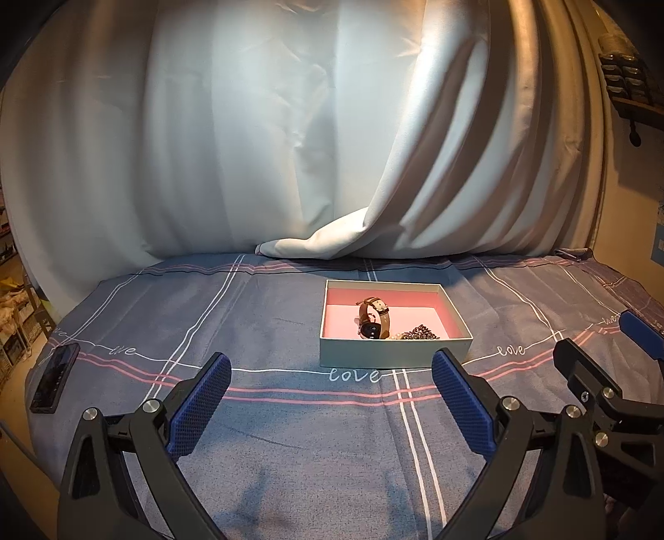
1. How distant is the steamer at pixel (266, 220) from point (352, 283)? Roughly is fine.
not in view
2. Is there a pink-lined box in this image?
yes
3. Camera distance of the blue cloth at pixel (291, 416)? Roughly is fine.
0.24 m
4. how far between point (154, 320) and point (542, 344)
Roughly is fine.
0.67 m
